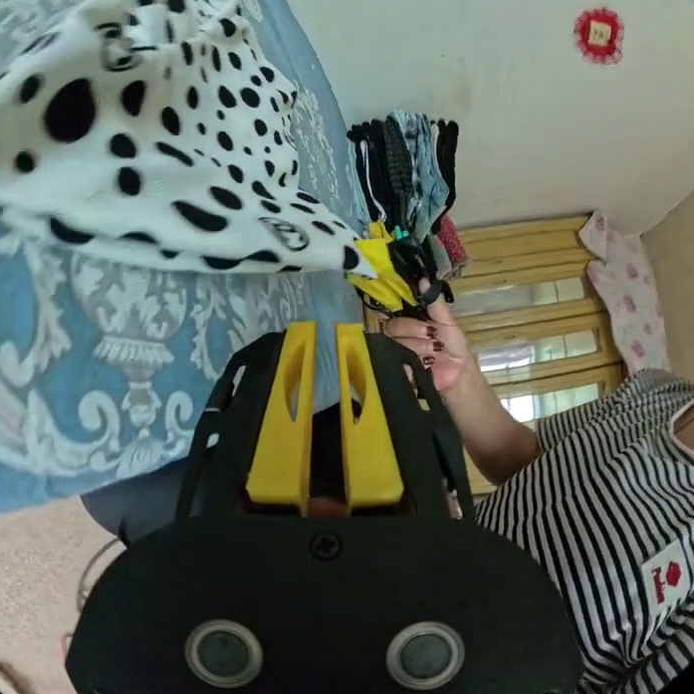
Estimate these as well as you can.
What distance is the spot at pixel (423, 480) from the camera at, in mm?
67 mm
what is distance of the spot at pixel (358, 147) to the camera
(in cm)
109.3 cm
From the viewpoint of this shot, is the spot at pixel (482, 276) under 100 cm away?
no
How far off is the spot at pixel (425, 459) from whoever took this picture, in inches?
2.8 in
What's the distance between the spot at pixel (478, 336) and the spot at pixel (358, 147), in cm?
173.2 cm
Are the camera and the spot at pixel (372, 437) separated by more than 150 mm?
no
